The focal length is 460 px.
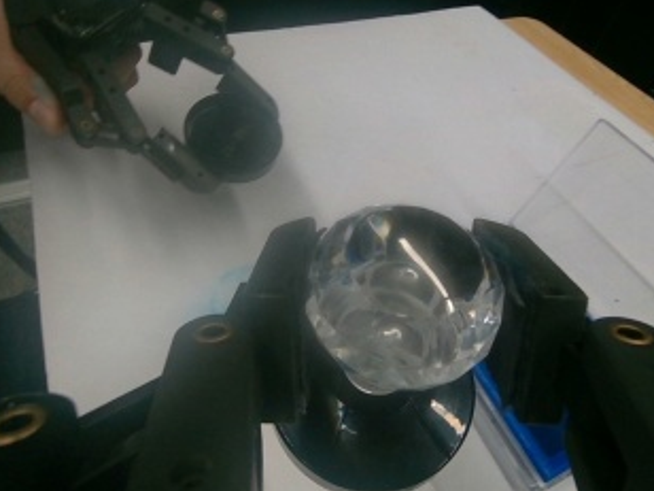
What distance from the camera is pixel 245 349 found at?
0.224 ft

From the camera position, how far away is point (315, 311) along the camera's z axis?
3.34 inches

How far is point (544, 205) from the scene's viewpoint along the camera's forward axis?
0.34 m

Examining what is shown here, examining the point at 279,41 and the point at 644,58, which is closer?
the point at 279,41

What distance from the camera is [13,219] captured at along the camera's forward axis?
1.02 meters

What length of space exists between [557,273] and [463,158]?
29.9cm

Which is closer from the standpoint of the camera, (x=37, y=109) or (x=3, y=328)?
(x=37, y=109)

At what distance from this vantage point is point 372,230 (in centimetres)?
8.9

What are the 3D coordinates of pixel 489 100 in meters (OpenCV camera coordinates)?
(0.151, -0.134, 0.419)

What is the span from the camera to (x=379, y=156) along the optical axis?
0.36 meters

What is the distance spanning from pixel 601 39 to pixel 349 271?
1.56 metres

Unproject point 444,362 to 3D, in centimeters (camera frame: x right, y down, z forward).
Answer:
(2.0, 2.0, 7.9)

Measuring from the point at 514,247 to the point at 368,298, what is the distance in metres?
0.03

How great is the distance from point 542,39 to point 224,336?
2.014ft

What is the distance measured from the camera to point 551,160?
0.37 metres

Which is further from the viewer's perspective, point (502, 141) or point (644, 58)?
point (644, 58)

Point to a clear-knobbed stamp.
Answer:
(396, 294)

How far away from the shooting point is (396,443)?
96 millimetres
